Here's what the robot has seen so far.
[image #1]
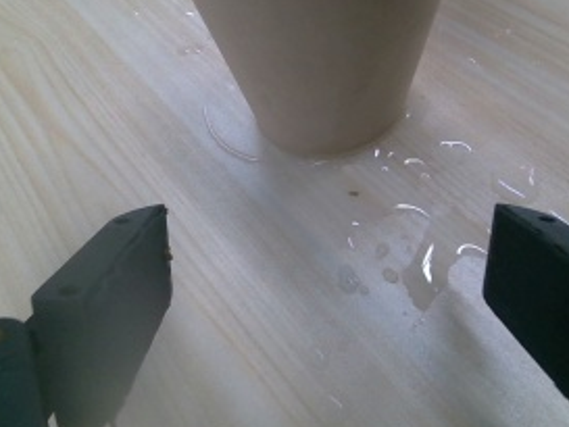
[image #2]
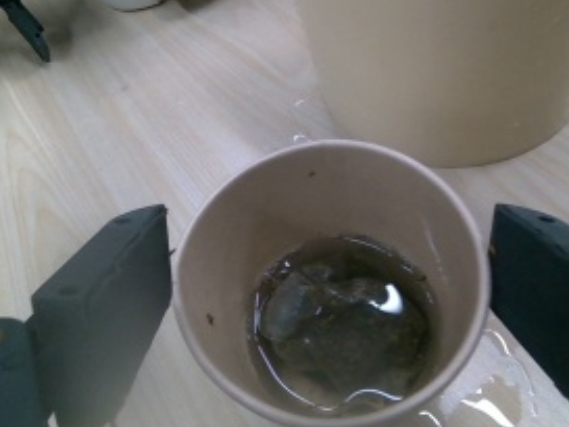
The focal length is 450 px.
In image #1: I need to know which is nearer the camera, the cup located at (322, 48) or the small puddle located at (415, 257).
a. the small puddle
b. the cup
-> b. the cup
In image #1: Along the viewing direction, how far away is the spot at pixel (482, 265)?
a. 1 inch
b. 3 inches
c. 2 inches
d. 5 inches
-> d. 5 inches
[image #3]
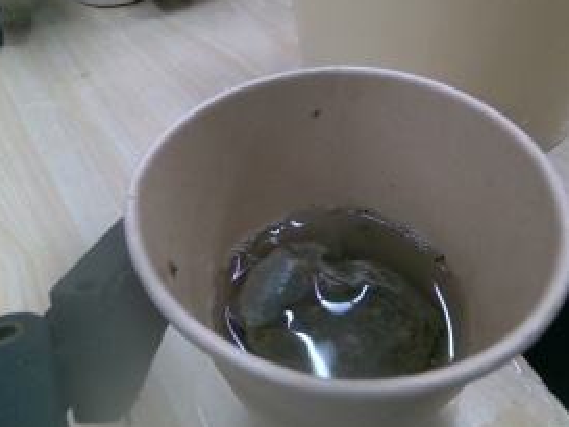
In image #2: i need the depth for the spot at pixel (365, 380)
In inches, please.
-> 5 inches
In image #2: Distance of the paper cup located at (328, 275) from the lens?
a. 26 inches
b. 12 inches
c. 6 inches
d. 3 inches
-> c. 6 inches
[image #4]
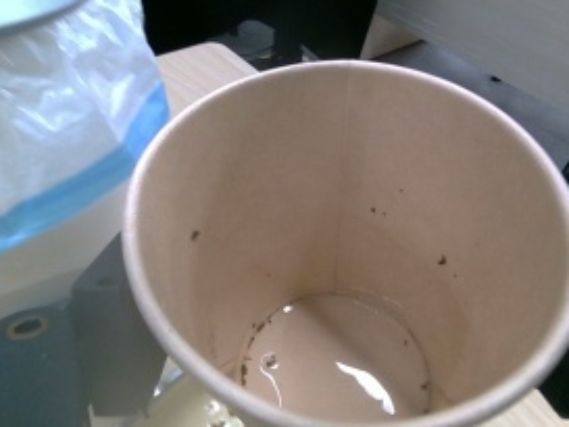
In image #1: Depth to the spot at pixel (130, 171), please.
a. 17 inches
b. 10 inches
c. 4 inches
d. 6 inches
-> d. 6 inches
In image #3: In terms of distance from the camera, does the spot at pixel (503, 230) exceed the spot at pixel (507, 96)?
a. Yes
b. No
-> b. No
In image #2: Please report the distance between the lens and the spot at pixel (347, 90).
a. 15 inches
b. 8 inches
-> b. 8 inches
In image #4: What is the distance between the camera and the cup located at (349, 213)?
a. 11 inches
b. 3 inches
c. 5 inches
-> c. 5 inches
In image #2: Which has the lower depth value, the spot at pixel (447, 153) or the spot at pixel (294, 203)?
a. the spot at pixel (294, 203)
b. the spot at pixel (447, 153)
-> a. the spot at pixel (294, 203)
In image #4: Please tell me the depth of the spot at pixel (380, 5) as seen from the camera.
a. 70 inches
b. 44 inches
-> a. 70 inches
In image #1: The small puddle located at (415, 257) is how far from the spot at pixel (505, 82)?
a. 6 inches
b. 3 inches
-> b. 3 inches
